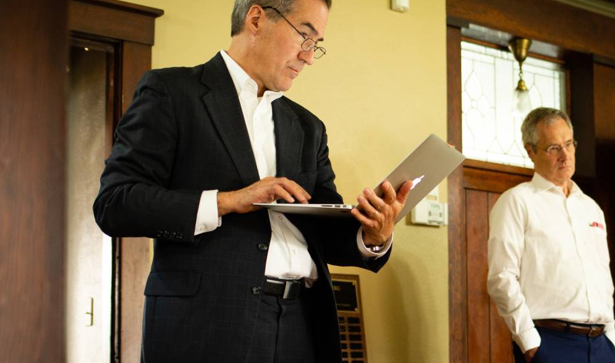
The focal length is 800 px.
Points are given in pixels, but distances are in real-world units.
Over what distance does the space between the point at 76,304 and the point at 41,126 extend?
254 cm

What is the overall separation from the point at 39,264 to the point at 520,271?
2614 mm

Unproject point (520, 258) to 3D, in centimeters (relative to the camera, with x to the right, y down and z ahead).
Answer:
(82, 29, 308)

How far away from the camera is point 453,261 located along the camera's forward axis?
12.2 ft

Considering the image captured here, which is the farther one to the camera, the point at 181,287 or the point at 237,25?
the point at 237,25

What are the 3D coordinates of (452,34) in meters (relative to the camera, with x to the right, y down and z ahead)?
(0.70, -0.71, 3.89)

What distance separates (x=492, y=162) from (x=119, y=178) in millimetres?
2786

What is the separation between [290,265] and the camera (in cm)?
171

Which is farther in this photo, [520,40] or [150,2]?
[520,40]

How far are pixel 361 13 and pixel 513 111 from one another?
1.13m

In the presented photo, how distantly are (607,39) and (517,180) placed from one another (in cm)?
100

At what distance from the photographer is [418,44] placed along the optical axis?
12.3 feet

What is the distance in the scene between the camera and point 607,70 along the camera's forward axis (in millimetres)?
4382

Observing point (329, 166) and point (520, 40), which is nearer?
point (329, 166)

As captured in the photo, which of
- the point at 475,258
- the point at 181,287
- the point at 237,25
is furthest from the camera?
the point at 475,258

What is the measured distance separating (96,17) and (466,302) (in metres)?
2.11

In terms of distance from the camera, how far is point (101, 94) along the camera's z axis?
3105 millimetres

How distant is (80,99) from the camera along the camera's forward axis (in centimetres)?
324

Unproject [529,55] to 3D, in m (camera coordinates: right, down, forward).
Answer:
(1.20, -0.68, 4.34)

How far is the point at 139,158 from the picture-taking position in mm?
1659

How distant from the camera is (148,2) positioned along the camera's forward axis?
3.00 meters

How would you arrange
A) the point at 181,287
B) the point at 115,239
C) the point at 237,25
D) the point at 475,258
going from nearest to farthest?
the point at 181,287, the point at 237,25, the point at 115,239, the point at 475,258

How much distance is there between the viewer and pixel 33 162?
71 centimetres
